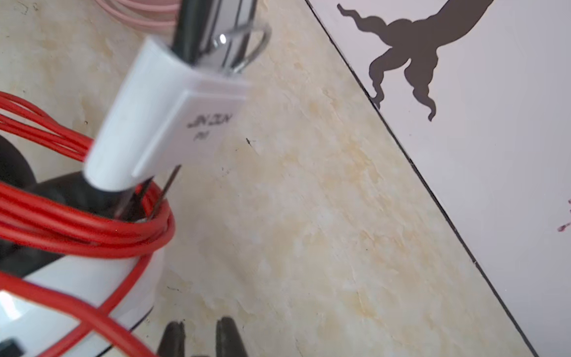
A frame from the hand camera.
Where along the depth axis is pixel (373,289), counting from the camera? Reply in plain English. About 50.4 cm.
Distance, pixel (448,260) to pixel (37,231)? Reply in plain English. Approximately 64.6 cm.
If you measured from the camera, how much farther would pixel (332,37) be than pixel (426,354)? Reply in plain English. Pixel (332,37) is 14.3 cm farther back.
Work out how far pixel (457,302) is from the camera's viewpoint. Reply in plain English. Pixel (457,302) sits about 61.2 cm away.
Please determine how far apart pixel (457,302) and pixel (332,37) are. Reply in plain English. Looks like 46.9 cm.
What's the length of the vector from pixel (426,354) to pixel (433,303)? Reply in plain English. They're about 7.1 cm apart.
What's the range from the camera to pixel (448,260)? Reply in plain English. Around 63.2 cm.
what depth is pixel (37,231) at
Reply in plain English. Pixel (37,231) sits about 7.8 cm away.
